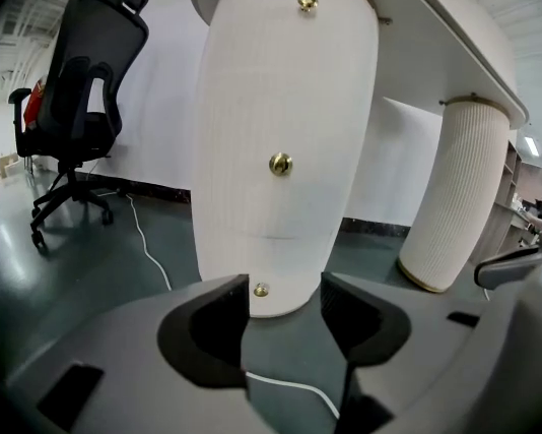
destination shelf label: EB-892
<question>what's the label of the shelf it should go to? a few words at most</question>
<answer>EB-892</answer>
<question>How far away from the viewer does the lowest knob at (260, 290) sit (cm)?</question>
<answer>Approximately 26.9 cm.</answer>
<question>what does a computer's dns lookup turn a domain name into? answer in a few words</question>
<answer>an ip address</answer>
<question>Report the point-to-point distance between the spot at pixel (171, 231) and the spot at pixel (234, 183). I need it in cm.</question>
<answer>Somewhere around 57.5 cm.</answer>
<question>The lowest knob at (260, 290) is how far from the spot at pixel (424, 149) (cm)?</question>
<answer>My estimate is 98.0 cm.</answer>
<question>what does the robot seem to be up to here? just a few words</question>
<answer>maybe reaching for a drawer knob</answer>
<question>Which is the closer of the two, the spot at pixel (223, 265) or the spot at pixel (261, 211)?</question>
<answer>Looks like the spot at pixel (261, 211).</answer>
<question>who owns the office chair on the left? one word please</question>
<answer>unknown</answer>
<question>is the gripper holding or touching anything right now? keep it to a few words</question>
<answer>nothing, it looks empty</answer>
